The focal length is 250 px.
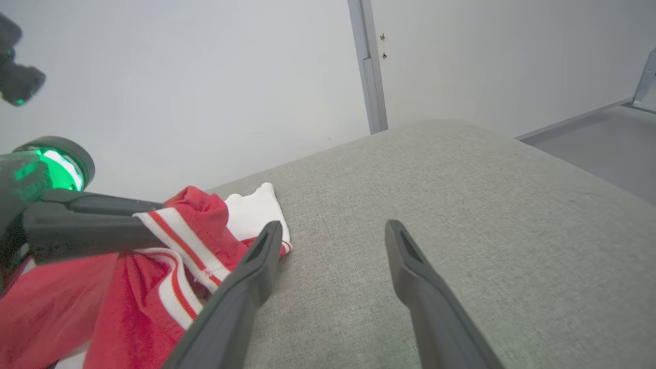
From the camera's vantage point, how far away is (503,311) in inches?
6.19

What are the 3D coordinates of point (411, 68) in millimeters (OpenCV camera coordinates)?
(204, -276, 600)

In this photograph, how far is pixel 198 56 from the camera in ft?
1.477

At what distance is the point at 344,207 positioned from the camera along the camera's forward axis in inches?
10.70

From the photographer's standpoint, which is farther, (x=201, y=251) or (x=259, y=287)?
(x=201, y=251)

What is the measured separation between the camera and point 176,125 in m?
0.491

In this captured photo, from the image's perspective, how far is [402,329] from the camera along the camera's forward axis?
0.164m

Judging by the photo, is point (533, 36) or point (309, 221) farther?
point (533, 36)

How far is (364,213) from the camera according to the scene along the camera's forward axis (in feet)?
0.845

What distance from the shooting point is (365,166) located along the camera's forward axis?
339 mm

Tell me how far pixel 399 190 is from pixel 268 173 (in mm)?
206

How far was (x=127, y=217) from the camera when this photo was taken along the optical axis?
13.0 centimetres

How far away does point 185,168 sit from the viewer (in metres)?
0.532

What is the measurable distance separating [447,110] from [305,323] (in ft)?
2.224

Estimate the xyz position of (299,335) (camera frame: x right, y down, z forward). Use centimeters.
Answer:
(-1.9, 10.7, 17.7)

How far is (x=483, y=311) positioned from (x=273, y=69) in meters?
0.501

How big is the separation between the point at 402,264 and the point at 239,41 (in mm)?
509

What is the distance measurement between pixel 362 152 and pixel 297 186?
11.4cm

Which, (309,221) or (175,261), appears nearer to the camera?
(175,261)

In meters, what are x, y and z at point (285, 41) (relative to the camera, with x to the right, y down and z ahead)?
(-0.079, -0.273, 0.482)

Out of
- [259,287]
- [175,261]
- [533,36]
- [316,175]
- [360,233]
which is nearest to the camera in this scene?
[259,287]

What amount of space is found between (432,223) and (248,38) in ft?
1.486

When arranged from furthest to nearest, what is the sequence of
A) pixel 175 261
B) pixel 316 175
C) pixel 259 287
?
pixel 316 175, pixel 175 261, pixel 259 287
